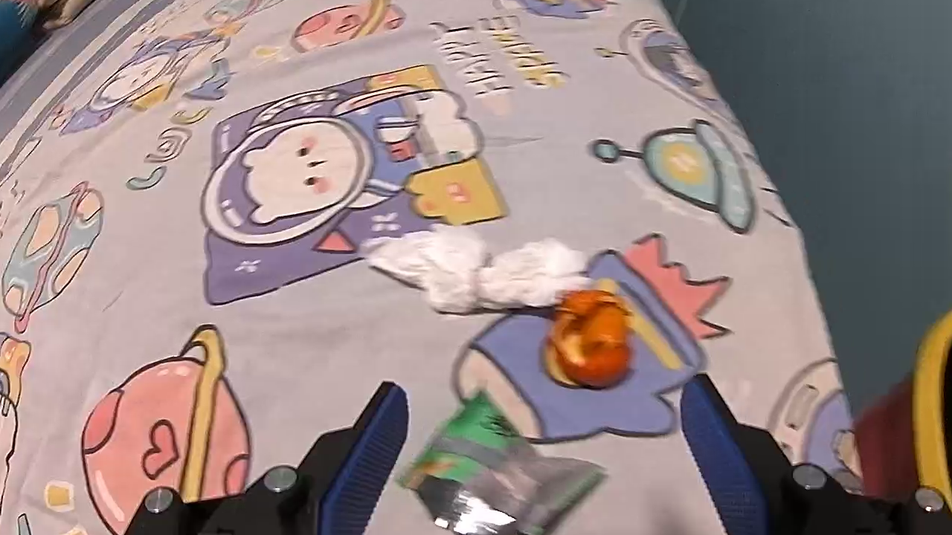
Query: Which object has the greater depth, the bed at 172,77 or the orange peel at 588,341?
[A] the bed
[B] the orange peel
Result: A
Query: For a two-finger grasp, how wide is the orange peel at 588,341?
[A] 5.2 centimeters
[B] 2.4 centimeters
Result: A
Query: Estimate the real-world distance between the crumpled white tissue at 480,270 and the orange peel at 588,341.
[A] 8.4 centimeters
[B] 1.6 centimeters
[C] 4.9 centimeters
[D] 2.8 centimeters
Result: A
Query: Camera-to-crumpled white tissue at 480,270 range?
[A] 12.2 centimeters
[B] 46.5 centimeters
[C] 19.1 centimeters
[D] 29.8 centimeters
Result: D
